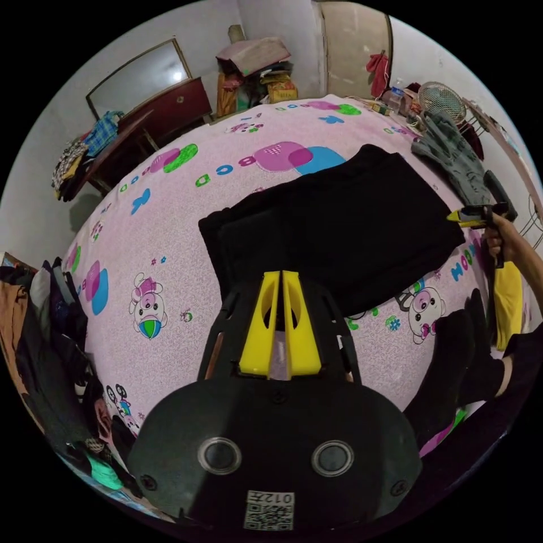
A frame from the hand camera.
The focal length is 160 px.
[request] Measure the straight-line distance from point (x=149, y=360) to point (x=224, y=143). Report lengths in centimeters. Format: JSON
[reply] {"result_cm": 67.8}
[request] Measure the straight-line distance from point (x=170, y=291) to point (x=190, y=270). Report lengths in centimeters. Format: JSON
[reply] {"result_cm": 6.6}
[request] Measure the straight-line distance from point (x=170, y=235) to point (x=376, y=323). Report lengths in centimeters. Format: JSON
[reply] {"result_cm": 48.3}
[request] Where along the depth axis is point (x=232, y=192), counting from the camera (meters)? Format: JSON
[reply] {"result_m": 0.350}
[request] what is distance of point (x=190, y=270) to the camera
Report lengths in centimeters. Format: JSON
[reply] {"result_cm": 30.4}
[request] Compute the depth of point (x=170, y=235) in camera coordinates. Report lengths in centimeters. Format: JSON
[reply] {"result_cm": 33.7}
